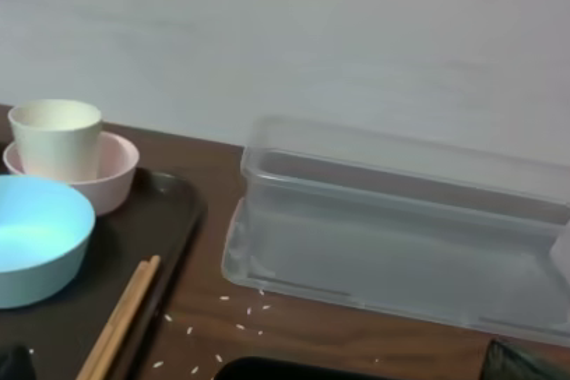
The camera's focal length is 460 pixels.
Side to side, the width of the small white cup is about 6.5 cm.
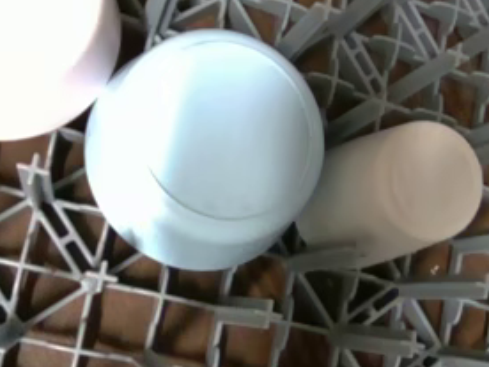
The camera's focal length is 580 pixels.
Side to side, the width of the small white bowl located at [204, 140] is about 11.2 cm.
